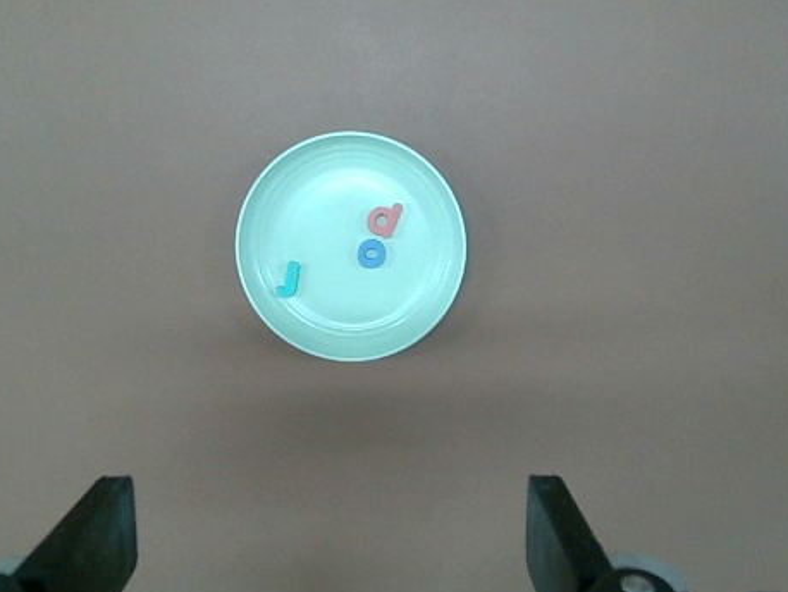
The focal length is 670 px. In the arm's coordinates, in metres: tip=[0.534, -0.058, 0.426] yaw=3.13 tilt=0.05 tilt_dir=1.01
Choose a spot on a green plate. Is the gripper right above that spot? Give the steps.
Green plate: at (348, 291)
Spot straight below the gripper: (377, 245)
Offset right in the picture: about -0.027 m
Offset up in the picture: about -0.040 m
Picture right, in the arm's axes = (cos(yaw), sin(yaw)) = (cos(3.13), sin(3.13)) = (-1.000, 0.012)
Picture up, in the arm's axes = (-sin(yaw), cos(yaw)) = (-0.012, -1.000)
Move = offset right * picture right + offset up * picture up = -0.027 * (-1.000, 0.012) + (-0.040) * (-0.012, -1.000) = (0.027, 0.040) m
Goal = tip + move = (0.534, -0.058) + (0.027, 0.040) = (0.561, -0.018) m
Length of the move = sqrt(0.027^2 + 0.040^2) = 0.048 m
Lined up (within 0.02 m)? 0.048 >= 0.02, so no
